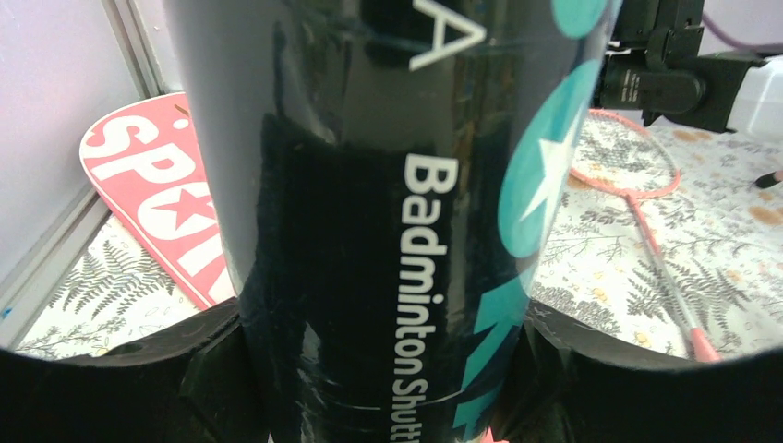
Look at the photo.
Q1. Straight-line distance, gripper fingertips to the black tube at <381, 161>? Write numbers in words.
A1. Ten centimetres.

